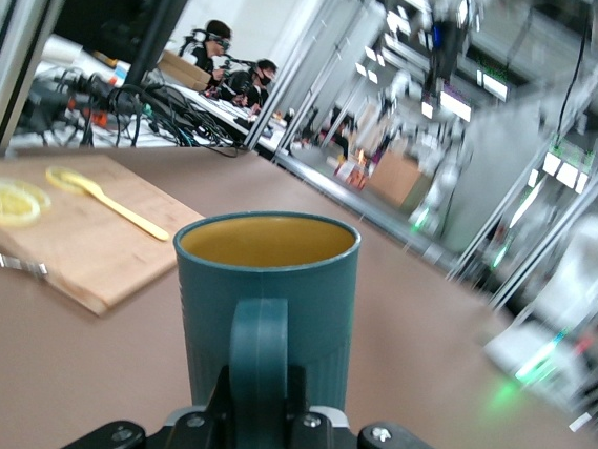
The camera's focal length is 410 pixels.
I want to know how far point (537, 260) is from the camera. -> 1539 mm
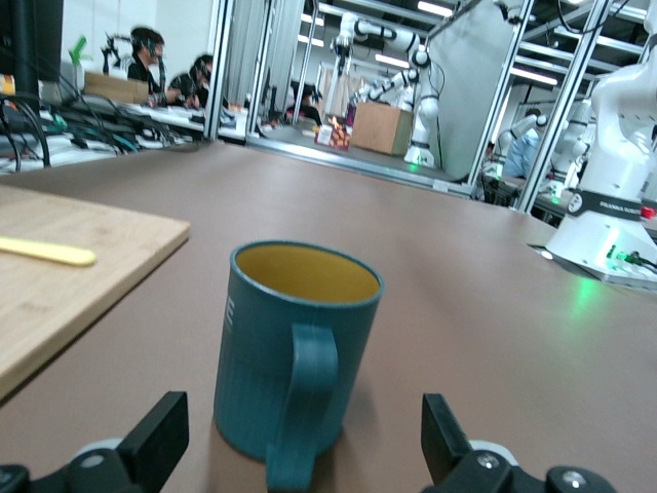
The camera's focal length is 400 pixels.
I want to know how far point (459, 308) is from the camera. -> 456 mm
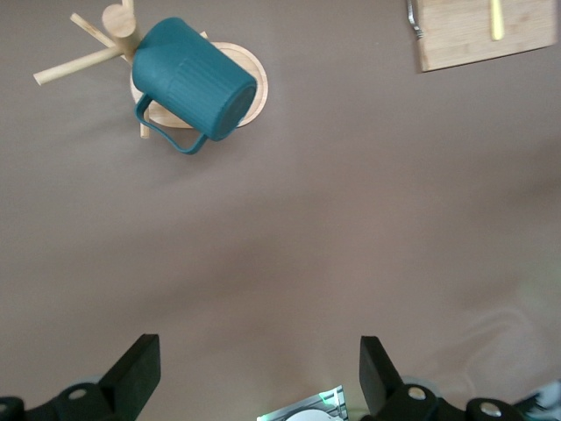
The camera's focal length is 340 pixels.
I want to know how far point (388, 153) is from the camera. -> 675 mm
